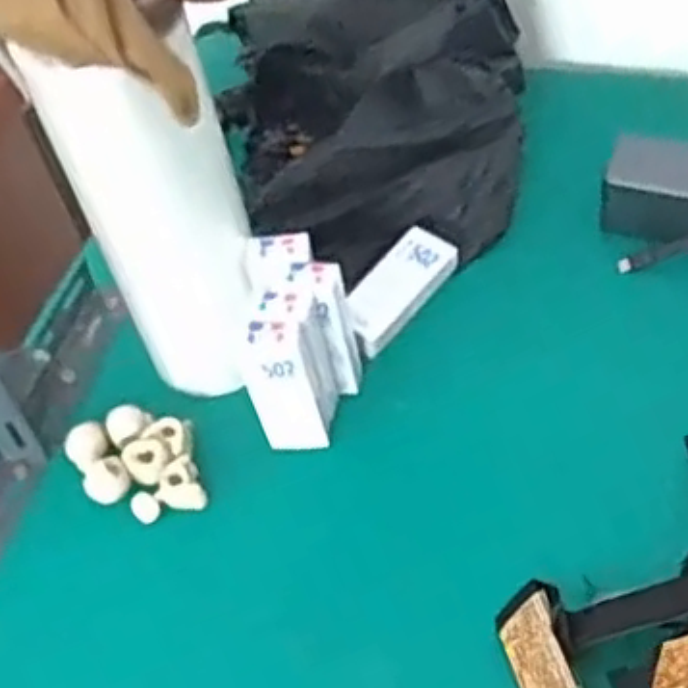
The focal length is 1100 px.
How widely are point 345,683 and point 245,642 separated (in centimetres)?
6.3

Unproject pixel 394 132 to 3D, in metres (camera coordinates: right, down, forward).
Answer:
(0.037, -0.145, 0.803)

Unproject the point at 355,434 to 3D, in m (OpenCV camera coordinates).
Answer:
(0.008, 0.060, 0.716)

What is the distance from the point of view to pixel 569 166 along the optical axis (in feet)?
2.715

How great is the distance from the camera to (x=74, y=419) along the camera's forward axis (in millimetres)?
747

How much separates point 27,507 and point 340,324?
0.760 feet

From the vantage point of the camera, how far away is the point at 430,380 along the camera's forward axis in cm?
74.1

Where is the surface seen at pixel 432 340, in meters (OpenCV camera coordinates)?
(0.061, -0.001, 0.756)

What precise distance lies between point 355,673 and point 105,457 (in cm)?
21.1

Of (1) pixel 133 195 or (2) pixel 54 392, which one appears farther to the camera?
(2) pixel 54 392

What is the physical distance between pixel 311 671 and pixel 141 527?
0.144 m

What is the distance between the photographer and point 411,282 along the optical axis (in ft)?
2.505

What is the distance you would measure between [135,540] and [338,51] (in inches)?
14.12

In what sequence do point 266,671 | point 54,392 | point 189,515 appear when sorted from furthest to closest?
point 54,392 > point 189,515 > point 266,671

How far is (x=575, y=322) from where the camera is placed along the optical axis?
76.5 centimetres

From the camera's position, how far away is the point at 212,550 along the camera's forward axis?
67.4cm

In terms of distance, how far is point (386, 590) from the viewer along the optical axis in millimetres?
658

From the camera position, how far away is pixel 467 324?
76.3cm

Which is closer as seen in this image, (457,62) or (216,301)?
(216,301)

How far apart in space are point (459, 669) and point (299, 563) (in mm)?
119

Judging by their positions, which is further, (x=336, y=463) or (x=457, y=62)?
(x=457, y=62)

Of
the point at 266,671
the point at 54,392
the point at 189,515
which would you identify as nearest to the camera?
the point at 266,671

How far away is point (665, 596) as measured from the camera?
586mm
